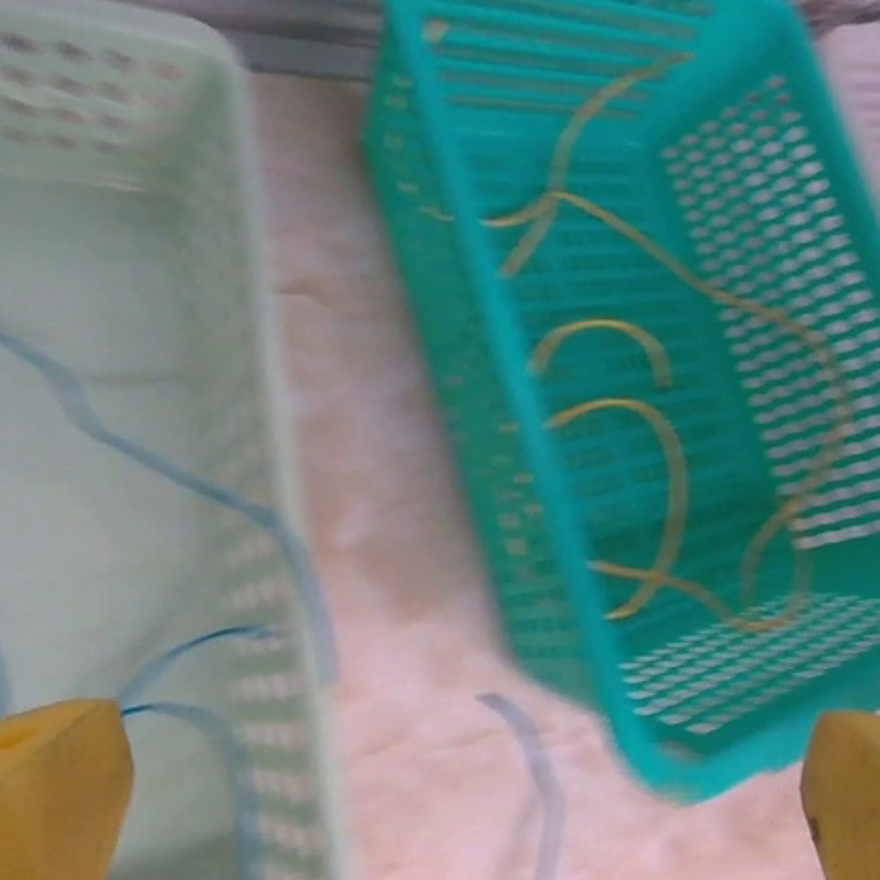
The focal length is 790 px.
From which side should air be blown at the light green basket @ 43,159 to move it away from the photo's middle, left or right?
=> right
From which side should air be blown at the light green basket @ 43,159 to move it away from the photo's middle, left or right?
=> right
